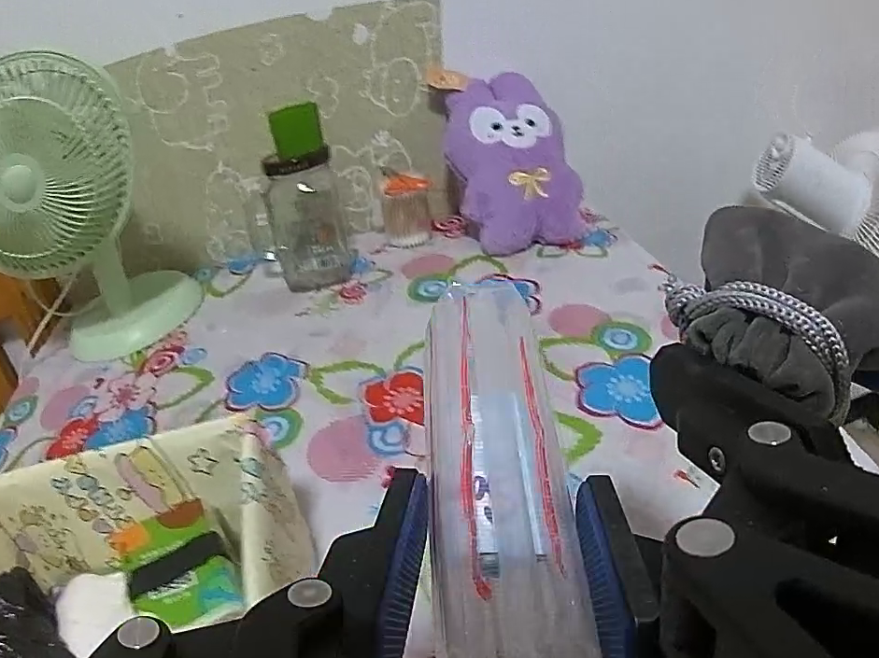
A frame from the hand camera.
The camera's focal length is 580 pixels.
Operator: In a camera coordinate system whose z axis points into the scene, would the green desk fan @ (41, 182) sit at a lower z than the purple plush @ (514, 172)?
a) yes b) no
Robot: a
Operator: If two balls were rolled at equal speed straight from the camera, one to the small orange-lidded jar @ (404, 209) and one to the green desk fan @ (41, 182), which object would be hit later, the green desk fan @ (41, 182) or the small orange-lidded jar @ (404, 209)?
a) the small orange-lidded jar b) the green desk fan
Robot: a
